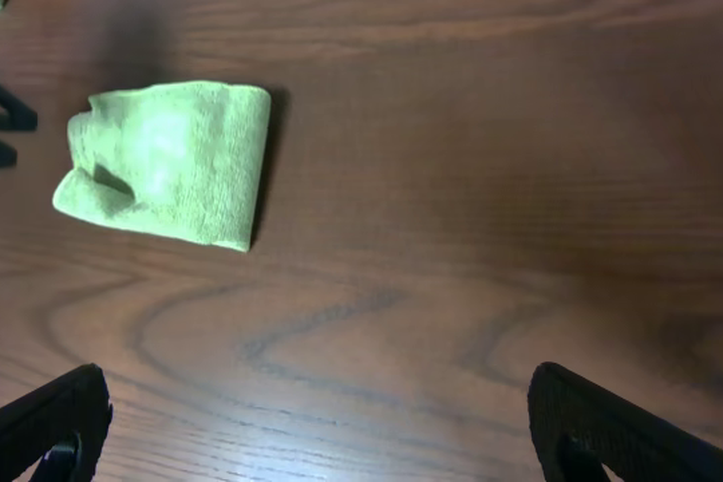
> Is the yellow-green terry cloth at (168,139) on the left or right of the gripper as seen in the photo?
Left
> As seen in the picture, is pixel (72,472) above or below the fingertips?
Below
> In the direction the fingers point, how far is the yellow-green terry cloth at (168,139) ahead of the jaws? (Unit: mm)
Approx. 230 mm
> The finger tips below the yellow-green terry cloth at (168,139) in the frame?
Yes
